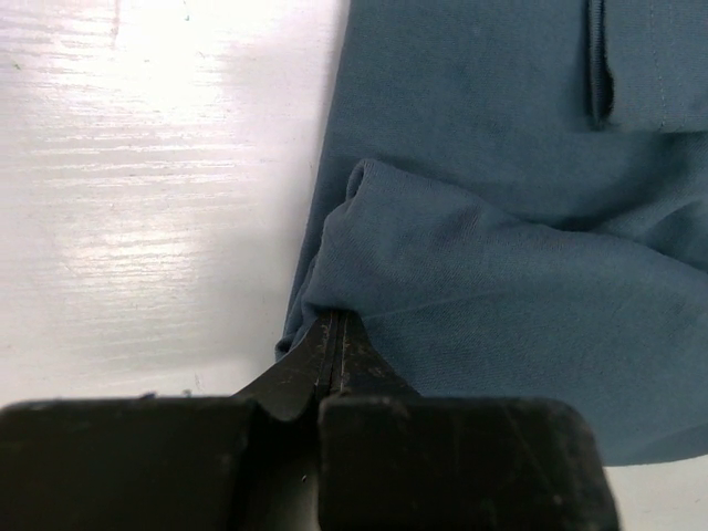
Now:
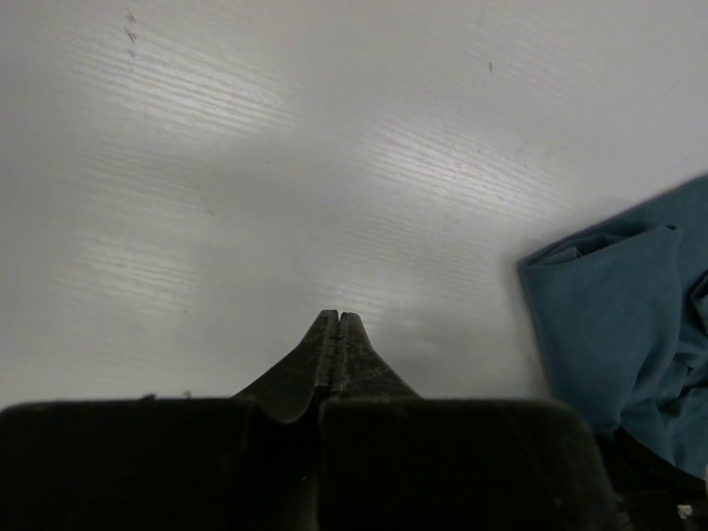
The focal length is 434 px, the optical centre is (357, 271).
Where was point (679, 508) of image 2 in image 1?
moved
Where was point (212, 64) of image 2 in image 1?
out of view
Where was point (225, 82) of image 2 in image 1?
out of view
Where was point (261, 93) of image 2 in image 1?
out of view
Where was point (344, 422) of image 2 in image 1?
on the gripper
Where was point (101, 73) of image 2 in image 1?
out of view
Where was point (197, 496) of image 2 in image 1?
on the gripper
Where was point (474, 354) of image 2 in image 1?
hidden
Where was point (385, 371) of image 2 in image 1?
on the gripper
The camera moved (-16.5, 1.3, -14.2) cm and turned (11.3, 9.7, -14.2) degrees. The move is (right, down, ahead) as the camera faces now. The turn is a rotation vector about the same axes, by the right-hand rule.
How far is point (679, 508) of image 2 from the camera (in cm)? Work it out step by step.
Match in image 1: it moved, so can't triangulate
Estimated depth ≈ 20.5 cm
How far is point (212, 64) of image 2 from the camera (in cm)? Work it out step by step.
Match in image 1: out of view, so can't triangulate
Estimated depth ≈ 20.4 cm
